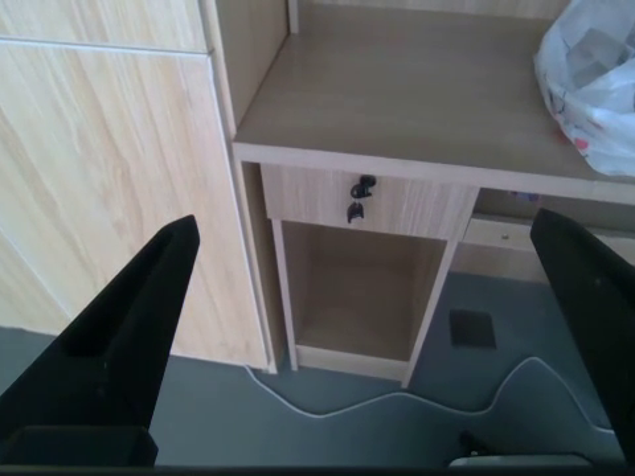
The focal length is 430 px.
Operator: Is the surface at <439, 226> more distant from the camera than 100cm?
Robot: no
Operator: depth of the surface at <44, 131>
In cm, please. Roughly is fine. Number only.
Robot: 58
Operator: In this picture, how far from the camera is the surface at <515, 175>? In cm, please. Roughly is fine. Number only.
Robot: 52
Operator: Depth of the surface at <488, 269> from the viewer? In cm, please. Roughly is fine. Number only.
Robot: 122
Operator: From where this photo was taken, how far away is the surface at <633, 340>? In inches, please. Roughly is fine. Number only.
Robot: 3
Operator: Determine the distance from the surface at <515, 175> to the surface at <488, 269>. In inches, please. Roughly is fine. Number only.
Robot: 30
